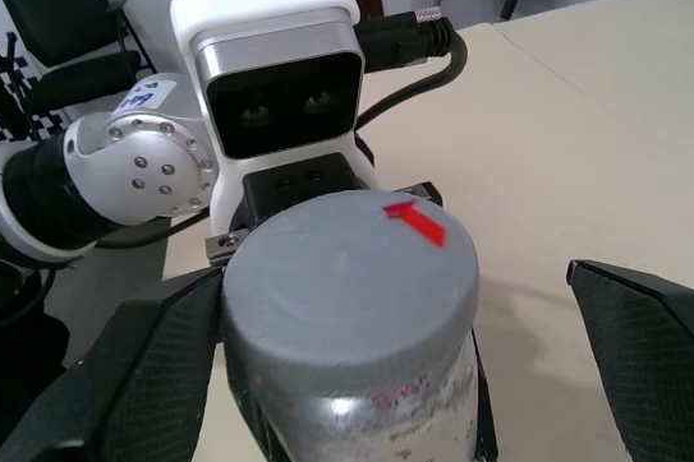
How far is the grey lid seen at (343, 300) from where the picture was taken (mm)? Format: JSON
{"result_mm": 87}

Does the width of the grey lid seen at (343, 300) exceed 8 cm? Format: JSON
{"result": false}

